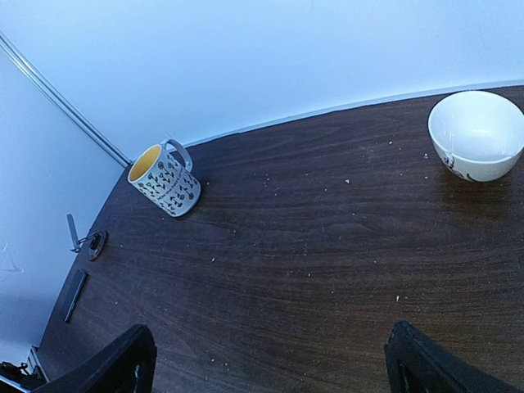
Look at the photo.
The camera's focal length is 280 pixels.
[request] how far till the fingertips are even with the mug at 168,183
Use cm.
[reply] 36.5
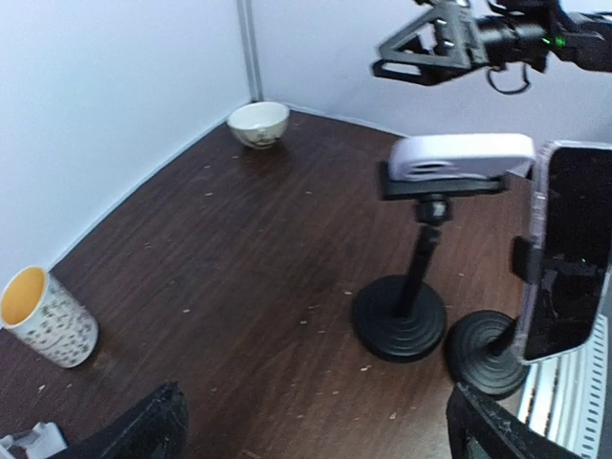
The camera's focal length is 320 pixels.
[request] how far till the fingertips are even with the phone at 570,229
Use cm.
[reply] 8.0
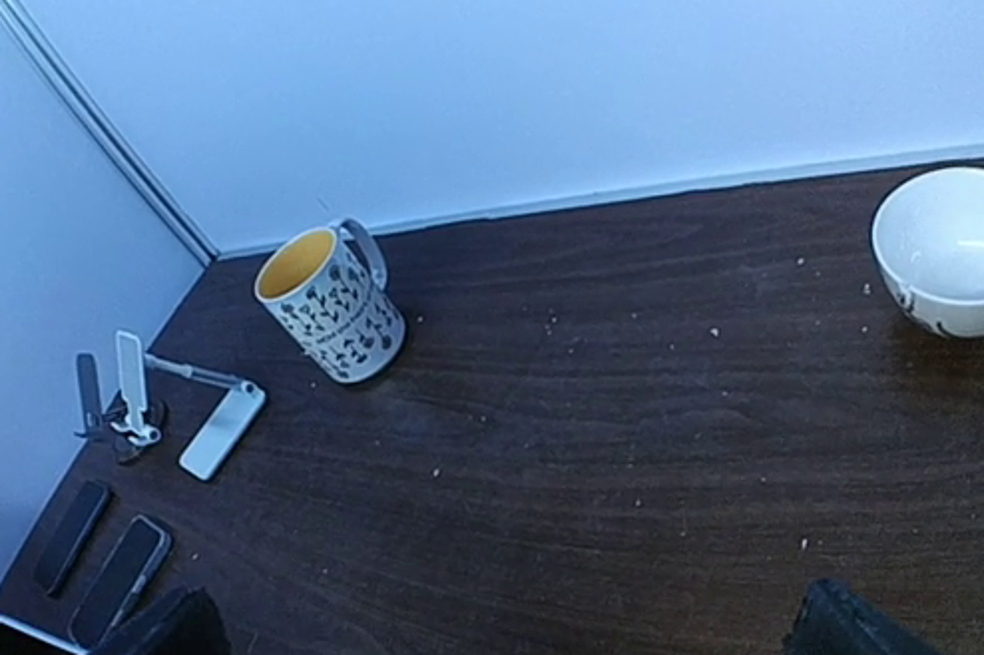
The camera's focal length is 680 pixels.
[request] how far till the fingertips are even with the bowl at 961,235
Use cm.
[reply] 28.9
